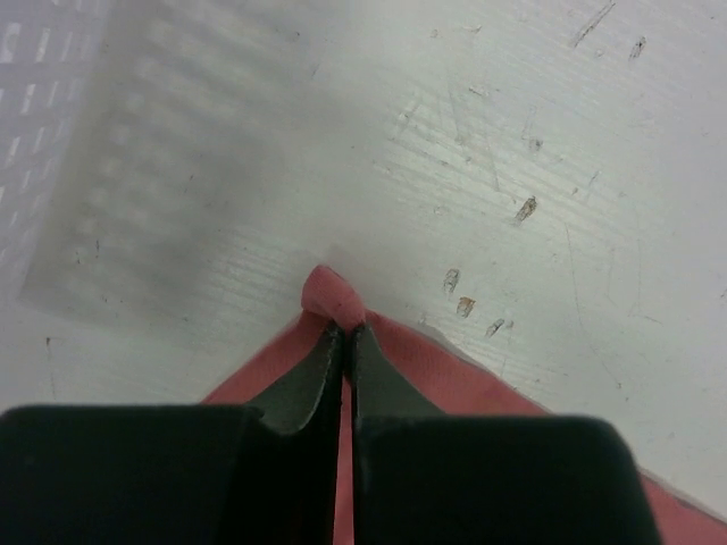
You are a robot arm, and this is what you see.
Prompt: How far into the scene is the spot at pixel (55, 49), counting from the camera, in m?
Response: about 0.121 meters

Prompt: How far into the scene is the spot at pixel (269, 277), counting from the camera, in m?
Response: about 0.145 meters

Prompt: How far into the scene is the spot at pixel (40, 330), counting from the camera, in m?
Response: about 0.148 meters

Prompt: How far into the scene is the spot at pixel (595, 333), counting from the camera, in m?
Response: about 0.156 meters

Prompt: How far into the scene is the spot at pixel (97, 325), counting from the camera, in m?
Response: about 0.149 meters

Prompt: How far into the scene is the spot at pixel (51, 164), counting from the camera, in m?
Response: about 0.131 meters

